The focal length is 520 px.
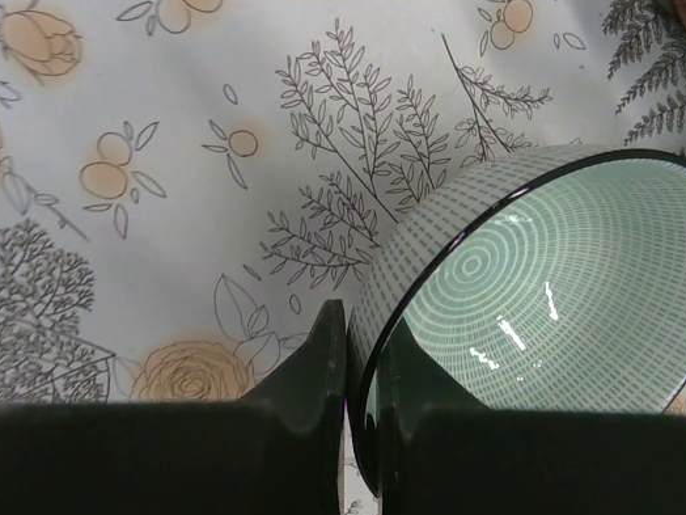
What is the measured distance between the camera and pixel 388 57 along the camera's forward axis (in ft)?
0.502

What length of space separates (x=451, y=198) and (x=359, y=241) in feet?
0.202

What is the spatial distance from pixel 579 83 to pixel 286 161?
10.0 centimetres

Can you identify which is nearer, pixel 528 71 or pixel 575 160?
pixel 575 160

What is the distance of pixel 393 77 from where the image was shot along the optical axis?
0.510 ft

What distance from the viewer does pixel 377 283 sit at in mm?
116

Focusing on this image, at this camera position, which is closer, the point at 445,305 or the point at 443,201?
the point at 443,201

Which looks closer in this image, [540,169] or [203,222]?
[540,169]

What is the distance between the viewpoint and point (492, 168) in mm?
118

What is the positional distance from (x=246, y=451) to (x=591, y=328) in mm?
155

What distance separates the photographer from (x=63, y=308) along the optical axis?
0.166 meters

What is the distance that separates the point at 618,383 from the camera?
0.159m

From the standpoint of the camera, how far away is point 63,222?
0.512 ft

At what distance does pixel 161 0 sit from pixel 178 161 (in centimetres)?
4.4

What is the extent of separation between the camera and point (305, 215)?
0.167 m

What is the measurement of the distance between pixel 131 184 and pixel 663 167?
0.143 meters

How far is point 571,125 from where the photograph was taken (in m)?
0.170

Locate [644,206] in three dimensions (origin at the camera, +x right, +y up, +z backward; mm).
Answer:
(85, 14, -139)

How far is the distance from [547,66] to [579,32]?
0.014 meters

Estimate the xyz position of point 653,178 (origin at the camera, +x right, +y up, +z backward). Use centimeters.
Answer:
(7.9, 2.0, -12.5)

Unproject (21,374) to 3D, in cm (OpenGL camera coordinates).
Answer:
(-10.4, -3.8, -17.2)

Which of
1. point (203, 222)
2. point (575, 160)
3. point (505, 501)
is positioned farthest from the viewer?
point (203, 222)

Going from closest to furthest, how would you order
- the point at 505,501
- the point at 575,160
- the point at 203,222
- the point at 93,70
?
1. the point at 505,501
2. the point at 575,160
3. the point at 93,70
4. the point at 203,222
